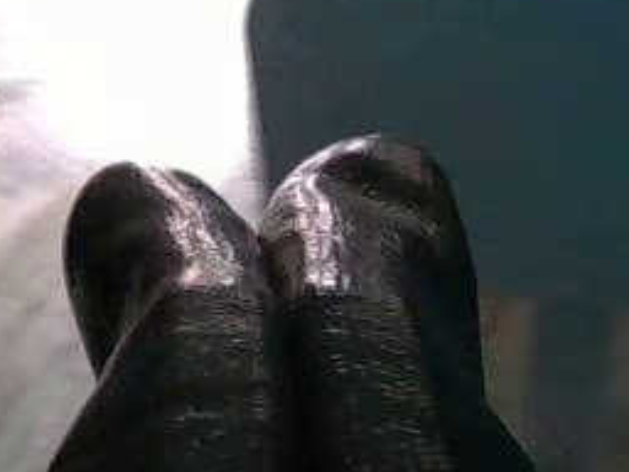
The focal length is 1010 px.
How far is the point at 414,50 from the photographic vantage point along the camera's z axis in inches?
17.37

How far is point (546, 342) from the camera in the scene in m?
0.51

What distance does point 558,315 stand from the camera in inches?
19.61

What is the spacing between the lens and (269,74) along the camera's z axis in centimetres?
45.2

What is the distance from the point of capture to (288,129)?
1.515ft

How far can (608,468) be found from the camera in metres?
0.53

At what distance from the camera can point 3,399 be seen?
98.2 centimetres
